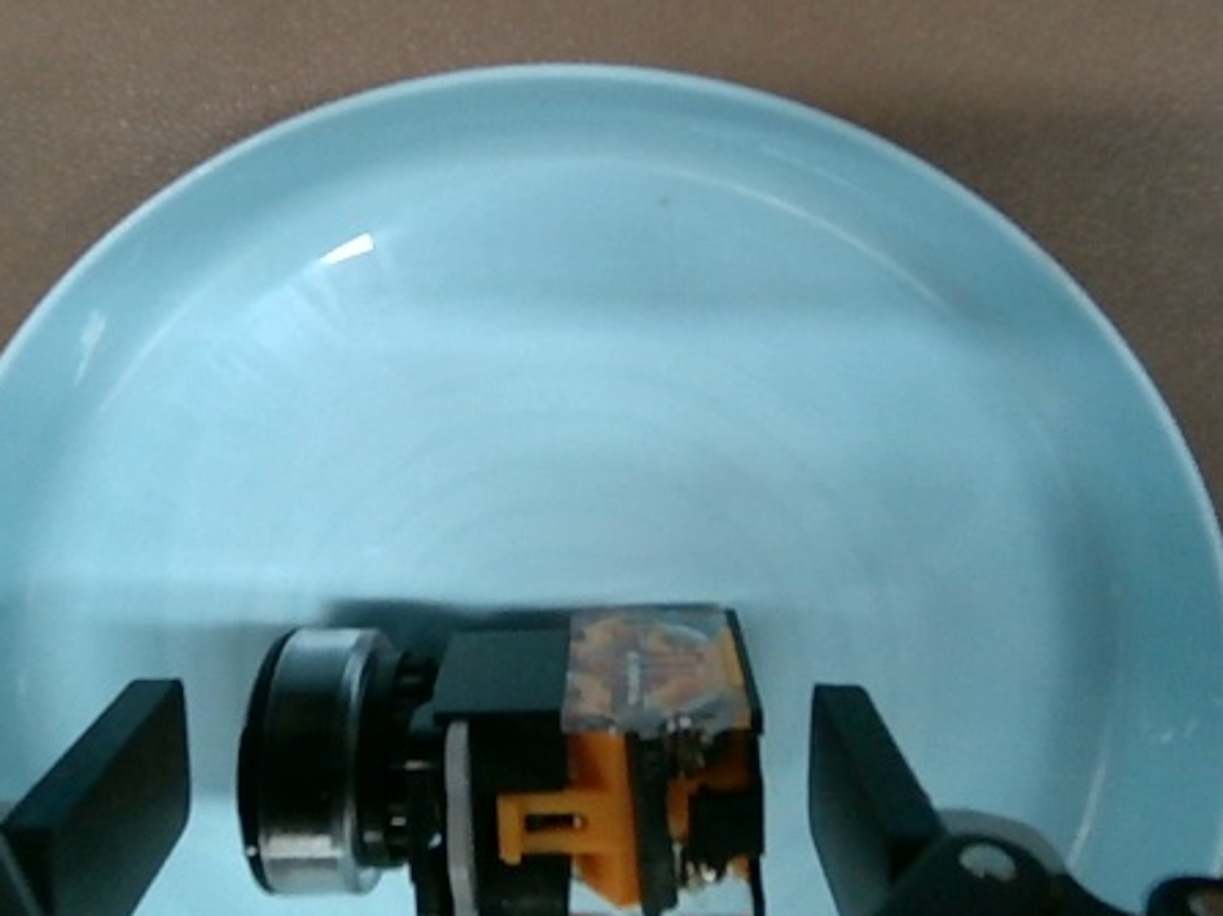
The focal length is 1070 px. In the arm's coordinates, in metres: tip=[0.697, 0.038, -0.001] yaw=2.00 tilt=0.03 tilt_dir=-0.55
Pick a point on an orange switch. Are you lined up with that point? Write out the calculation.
Orange switch: pixel (552, 802)
Where the gripper would land: (498, 742)
Offset right in the picture ≈ 0.009 m
Offset up in the picture ≈ 0.010 m, after correcting for the viewing angle (in raw pixels, the point is below the landing spot)
Picture right, in the arm's axes = (cos(yaw), sin(yaw)) = (cos(2.00), sin(2.00)) = (-0.416, 0.909)
Picture up, in the arm's axes = (-sin(yaw), cos(yaw)) = (-0.909, -0.416)
Move = offset right * picture right + offset up * picture up = 0.009 * (-0.416, 0.909) + 0.010 * (-0.909, -0.416) = (-0.013, 0.004) m
Goal = tip + move = (0.697, 0.038) + (-0.013, 0.004) = (0.684, 0.042) m
Length of the move = sqrt((-0.013)^2 + 0.004^2) = 0.014 m
Lined up (within 0.02 m)? 0.014 < 0.02, so yes
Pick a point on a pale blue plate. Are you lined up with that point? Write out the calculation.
Pale blue plate: pixel (585, 220)
Where the gripper would land: (498, 742)
Offset right in the picture ≈ 0.014 m
Offset up in the picture ≈ 0.079 m
Picture right, in the arm's axes = (cos(yaw), sin(yaw)) = (cos(2.00), sin(2.00)) = (-0.416, 0.909)
Picture up, in the arm's axes = (-sin(yaw), cos(yaw)) = (-0.909, -0.416)
Move = offset right * picture right + offset up * picture up = 0.014 * (-0.416, 0.909) + 0.079 * (-0.909, -0.416) = (-0.078, -0.020) m
Goal = tip + move = (0.697, 0.038) + (-0.078, -0.020) = (0.619, 0.018) m
Length of the move = sqrt((-0.078)^2 + (-0.020)^2) = 0.081 m
Lined up (within 0.02 m)? 0.081 >= 0.02, so no
